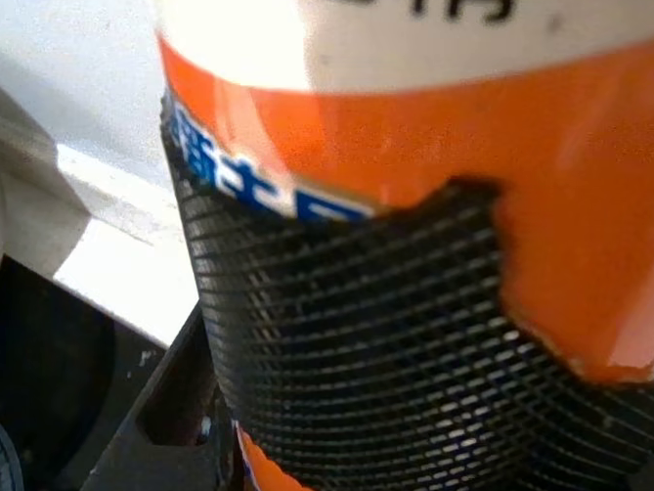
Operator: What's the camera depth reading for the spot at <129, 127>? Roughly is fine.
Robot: 35 cm
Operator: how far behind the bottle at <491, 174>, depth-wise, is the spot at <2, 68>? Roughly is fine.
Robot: 34 cm
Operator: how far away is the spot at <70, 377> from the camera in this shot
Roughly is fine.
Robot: 35 cm
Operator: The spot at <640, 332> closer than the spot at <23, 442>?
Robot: Yes
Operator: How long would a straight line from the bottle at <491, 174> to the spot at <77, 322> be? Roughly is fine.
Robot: 36 cm
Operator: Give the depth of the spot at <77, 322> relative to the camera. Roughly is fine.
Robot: 37 cm
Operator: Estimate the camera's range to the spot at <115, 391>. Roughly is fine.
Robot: 34 cm
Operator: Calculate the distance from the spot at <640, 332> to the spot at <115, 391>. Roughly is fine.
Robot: 32 cm
